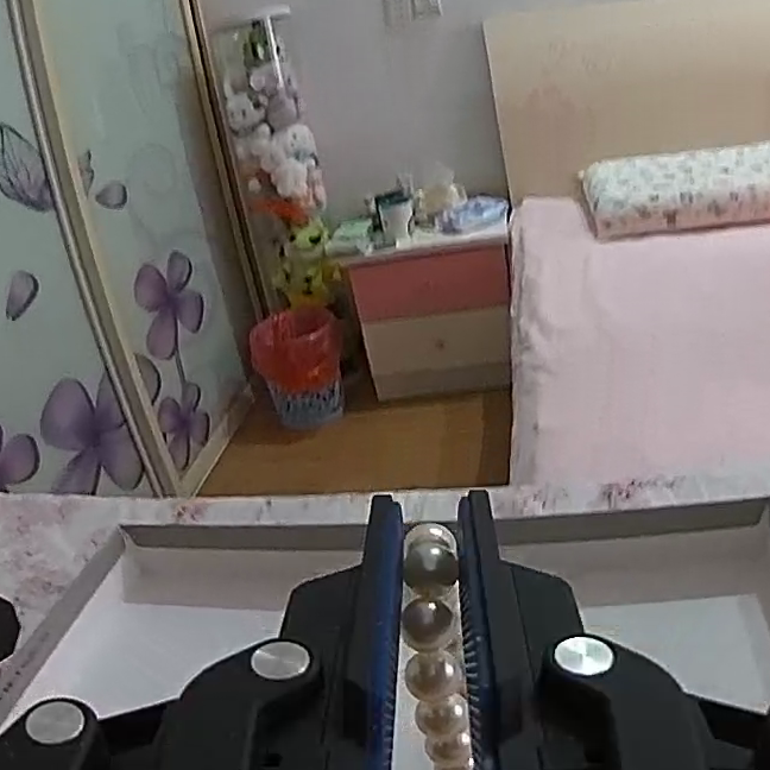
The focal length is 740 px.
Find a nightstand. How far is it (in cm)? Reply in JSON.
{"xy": [434, 297], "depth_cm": 201.0}
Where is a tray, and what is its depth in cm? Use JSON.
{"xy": [699, 587], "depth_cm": 29.1}
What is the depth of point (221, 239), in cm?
222.6
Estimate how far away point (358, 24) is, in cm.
209.1
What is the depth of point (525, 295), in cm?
154.0
